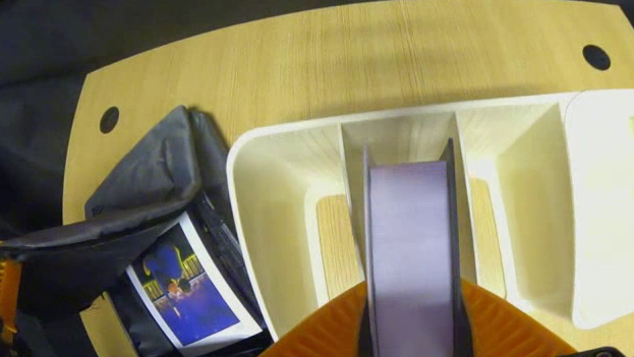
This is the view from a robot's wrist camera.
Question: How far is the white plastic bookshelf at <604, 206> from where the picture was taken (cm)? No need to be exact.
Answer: It's roughly 17cm from the lens.

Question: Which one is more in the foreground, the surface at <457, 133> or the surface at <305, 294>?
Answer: The surface at <457, 133>.

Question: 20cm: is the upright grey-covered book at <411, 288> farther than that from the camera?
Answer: no

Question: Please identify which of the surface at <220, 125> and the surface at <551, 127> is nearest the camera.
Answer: The surface at <551, 127>.

